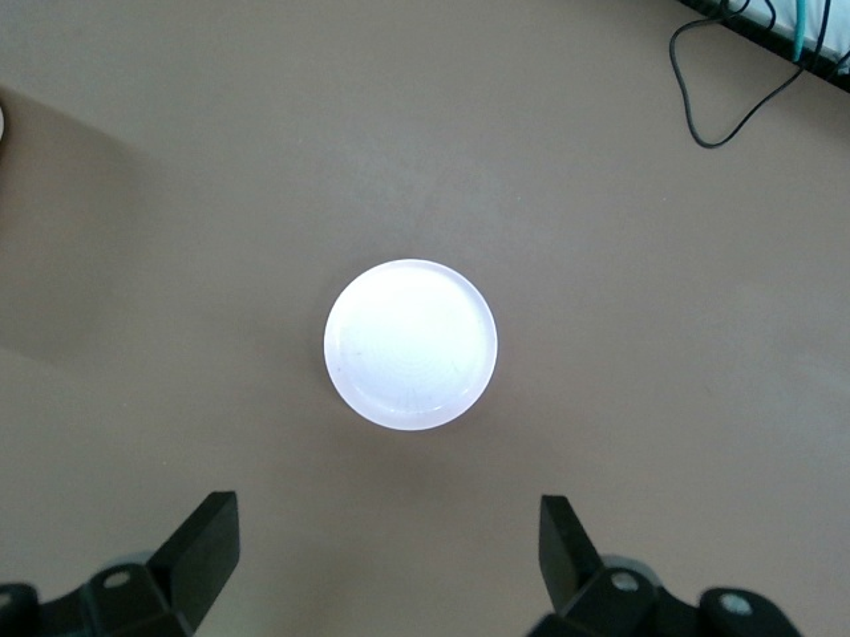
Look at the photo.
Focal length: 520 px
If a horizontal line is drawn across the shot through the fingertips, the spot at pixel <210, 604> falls below it.
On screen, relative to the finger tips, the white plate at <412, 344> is higher.
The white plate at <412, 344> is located 40cm from the end effector's fingertips.
